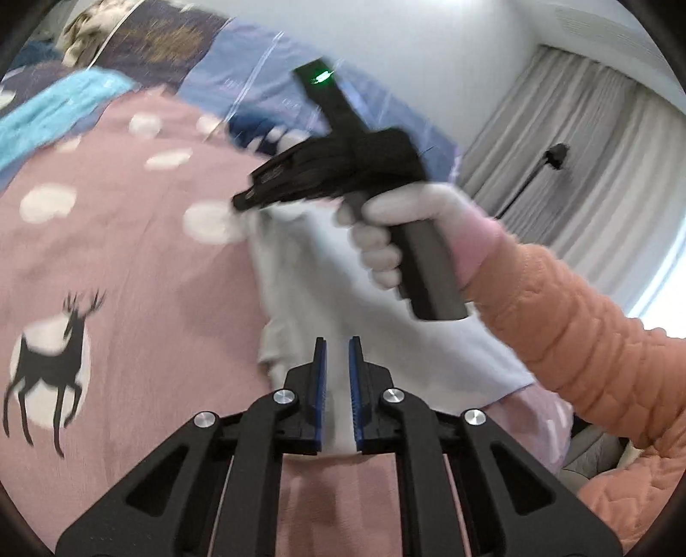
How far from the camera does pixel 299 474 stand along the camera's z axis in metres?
0.10

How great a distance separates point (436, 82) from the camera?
115.4cm

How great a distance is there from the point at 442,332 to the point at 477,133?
1906 mm

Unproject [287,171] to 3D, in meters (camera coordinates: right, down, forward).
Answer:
(-0.035, -0.071, 0.161)

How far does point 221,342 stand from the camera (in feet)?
0.45

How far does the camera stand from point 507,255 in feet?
0.56

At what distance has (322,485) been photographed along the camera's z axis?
0.327 ft

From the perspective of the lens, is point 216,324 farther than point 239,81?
No

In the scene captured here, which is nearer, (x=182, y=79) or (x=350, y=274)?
(x=350, y=274)

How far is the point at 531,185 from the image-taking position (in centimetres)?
120.2

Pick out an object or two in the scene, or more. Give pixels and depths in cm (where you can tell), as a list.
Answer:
- pale white-blue cloth garment (299,274): 21.1 cm
- orange quilted sleeve (578,342)

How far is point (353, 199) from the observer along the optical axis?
17.8 centimetres

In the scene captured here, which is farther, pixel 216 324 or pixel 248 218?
pixel 248 218

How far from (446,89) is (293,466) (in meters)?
1.79

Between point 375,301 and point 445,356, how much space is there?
88 mm

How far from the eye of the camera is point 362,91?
0.99 m

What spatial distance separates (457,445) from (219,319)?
141 mm

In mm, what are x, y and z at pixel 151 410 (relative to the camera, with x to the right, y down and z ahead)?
(-88, 62, 88)
